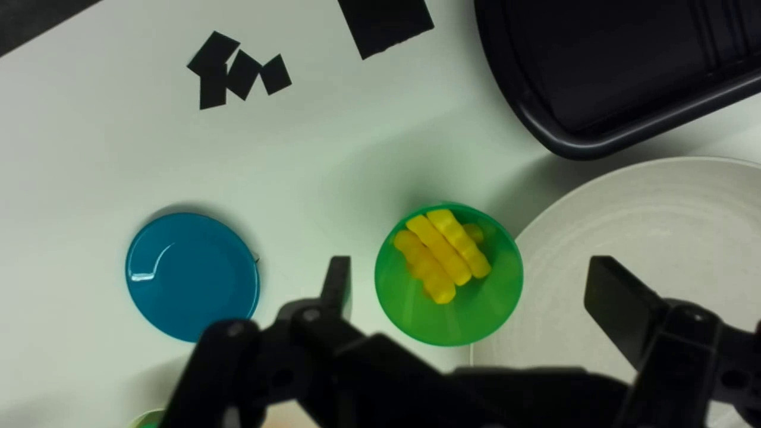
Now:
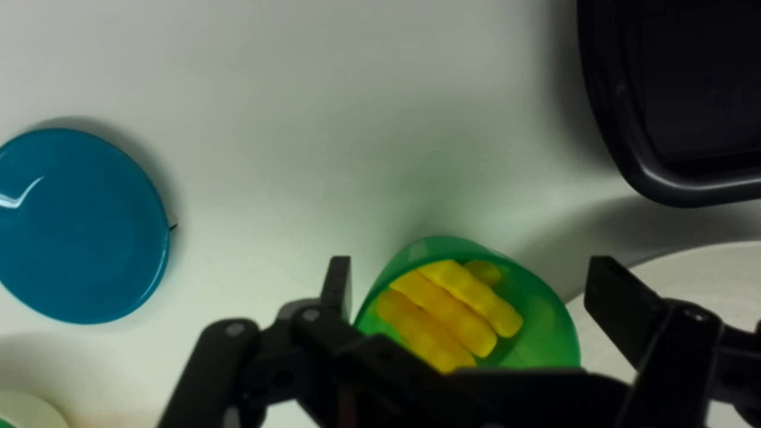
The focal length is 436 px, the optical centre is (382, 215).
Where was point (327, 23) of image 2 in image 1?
[322, 98]
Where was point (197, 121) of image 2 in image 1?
[254, 186]
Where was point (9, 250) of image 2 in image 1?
[154, 304]
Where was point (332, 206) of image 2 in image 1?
[358, 219]
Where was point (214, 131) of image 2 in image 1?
[267, 190]
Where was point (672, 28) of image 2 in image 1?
[557, 37]
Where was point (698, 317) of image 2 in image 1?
on the gripper
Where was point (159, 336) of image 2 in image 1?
hidden
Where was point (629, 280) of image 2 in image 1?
on the gripper
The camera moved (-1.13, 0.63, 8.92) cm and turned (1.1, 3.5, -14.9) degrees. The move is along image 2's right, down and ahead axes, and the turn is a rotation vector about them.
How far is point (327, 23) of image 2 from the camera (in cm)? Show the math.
Same point in image 1: (322, 98)
Lens distortion: small
Corrected for the turn = (322, 98) rotated by (-1.1, -3.5, 14.9) degrees = (327, 91)
Disparity in y = 91 - 23 = 68 px
Pixels from centre = 91 - 215 = -124 px
Depth = (focal length * move down - pixels from centre * move ahead) / disparity = (436 * 0.63 - (-124) * 8.92) / 68 = (274.68 - (-1106.08)) / 68 = 1380.76 / 68 = 20.3 cm
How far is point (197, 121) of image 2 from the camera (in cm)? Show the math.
Same point in image 1: (254, 186)
Lens distortion: small
Corrected for the turn = (254, 186) rotated by (-1.1, -3.5, 14.9) degrees = (236, 158)
Disparity in x = 236 - 197 = 39 px
Pixels from centre = 236 - 382 = -146 px
Depth = (focal length * move right - pixels from centre * move ahead) / disparity = (436 * (-1.13) - (-146) * 8.92) / 39 = (-492.68 - (-1302.32)) / 39 = 809.64 / 39 = 20.8 cm
